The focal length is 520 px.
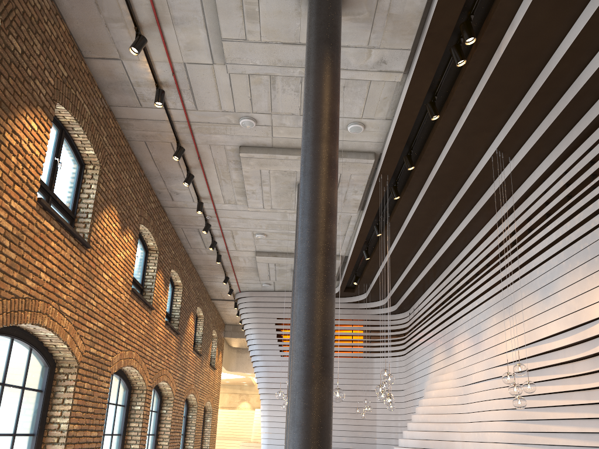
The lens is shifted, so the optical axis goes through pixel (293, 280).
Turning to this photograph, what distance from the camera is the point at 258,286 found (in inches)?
681

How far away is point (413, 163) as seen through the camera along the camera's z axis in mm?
9095

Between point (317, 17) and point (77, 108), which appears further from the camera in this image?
point (77, 108)

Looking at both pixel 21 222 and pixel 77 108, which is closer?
pixel 21 222

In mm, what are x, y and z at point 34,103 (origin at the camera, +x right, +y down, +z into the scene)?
(-2875, -1969, 5731)

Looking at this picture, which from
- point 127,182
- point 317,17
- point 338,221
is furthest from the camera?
point 338,221

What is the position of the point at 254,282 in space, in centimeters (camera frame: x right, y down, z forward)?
(-127, 6, 1686)

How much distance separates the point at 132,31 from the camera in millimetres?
6437

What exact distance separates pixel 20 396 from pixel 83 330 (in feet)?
4.18

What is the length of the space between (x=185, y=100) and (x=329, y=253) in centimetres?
439

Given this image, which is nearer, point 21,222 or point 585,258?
point 21,222

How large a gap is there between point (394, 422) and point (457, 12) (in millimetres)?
12583

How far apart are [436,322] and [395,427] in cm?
466

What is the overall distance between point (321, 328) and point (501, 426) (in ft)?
18.9

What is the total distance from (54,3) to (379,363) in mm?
13312

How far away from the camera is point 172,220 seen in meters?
12.2

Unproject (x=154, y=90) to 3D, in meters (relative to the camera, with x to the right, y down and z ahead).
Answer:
(-2.04, -2.78, 7.54)

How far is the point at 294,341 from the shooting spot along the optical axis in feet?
14.8

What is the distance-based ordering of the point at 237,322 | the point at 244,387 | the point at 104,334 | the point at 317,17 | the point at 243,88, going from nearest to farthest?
1. the point at 317,17
2. the point at 243,88
3. the point at 104,334
4. the point at 237,322
5. the point at 244,387

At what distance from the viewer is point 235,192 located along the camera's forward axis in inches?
419

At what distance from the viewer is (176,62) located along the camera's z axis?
694 centimetres

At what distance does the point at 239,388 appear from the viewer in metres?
37.4

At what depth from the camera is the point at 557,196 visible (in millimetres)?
7429
